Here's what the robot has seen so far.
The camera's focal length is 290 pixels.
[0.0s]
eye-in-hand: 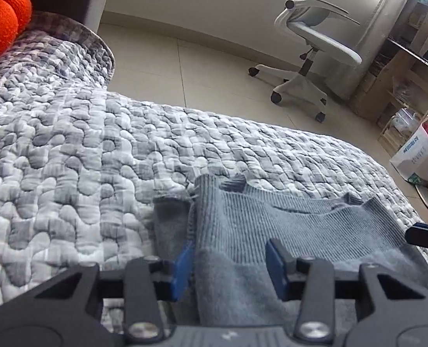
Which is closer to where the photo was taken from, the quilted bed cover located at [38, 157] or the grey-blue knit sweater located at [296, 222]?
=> quilted bed cover
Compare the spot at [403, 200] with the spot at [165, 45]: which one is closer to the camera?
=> spot at [403, 200]
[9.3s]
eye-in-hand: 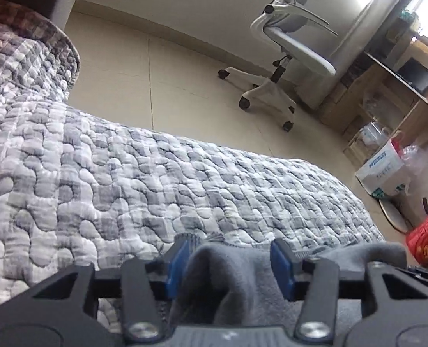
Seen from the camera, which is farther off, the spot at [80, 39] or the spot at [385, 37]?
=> spot at [385, 37]
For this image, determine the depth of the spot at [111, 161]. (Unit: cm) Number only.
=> 24.9
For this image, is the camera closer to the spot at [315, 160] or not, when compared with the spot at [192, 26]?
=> yes
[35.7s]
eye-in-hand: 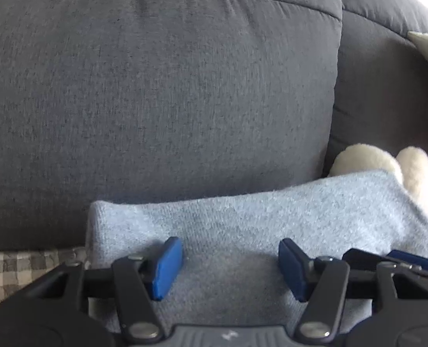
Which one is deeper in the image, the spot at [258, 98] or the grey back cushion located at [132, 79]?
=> spot at [258, 98]
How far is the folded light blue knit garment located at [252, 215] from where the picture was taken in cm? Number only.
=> 17.3
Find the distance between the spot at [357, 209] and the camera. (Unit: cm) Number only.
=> 19.9
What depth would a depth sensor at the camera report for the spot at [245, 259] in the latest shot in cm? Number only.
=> 14.1
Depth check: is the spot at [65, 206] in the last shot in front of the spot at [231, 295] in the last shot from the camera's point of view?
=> no
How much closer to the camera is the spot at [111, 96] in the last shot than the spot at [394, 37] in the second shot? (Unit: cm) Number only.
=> 176.1
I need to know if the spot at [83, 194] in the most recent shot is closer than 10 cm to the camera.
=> no
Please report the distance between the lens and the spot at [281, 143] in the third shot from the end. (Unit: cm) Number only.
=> 38.3
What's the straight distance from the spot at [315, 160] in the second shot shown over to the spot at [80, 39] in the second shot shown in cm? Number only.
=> 147.7
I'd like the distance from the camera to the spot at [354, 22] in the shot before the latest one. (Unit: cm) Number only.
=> 188.7
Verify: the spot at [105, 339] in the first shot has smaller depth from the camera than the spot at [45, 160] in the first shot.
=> yes
